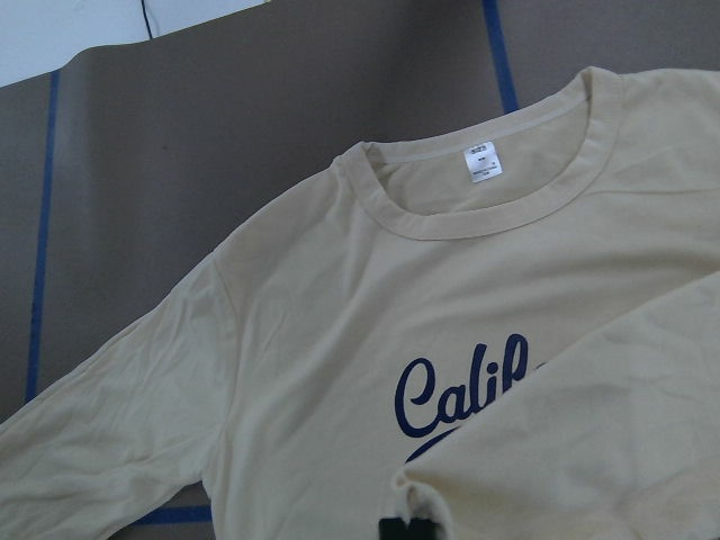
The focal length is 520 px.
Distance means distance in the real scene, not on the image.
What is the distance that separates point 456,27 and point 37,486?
1.516 ft

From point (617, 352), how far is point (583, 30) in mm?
228

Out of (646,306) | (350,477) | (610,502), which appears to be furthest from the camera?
(350,477)

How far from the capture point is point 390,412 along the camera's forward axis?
0.33 metres

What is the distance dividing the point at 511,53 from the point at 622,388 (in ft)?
0.79

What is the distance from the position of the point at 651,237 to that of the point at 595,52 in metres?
0.14

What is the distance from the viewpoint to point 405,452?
1.043 ft

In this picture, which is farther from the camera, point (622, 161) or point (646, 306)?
point (622, 161)

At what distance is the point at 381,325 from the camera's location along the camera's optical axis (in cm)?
34.5

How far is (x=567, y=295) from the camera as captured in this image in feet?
1.04

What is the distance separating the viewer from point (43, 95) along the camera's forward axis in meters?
0.49

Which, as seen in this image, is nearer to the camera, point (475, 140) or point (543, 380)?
point (543, 380)

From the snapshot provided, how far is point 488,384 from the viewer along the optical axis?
31.5 centimetres

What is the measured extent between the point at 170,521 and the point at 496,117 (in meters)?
0.36

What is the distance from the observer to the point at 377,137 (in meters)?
0.39

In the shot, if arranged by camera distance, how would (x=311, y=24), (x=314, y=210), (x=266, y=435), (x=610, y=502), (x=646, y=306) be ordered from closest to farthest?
(x=610, y=502), (x=646, y=306), (x=266, y=435), (x=314, y=210), (x=311, y=24)

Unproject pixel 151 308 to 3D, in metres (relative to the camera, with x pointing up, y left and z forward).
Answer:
(-0.031, 0.161, 0.399)

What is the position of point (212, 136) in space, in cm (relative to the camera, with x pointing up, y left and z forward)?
(10.8, 12.2, 42.6)

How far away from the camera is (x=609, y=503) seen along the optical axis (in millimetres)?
248

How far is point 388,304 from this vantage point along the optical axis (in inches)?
13.70

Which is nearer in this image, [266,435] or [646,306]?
[646,306]

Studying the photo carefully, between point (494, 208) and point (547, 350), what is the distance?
9.8cm

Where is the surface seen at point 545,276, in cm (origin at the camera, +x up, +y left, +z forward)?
(-0.5, -11.5, 32.5)
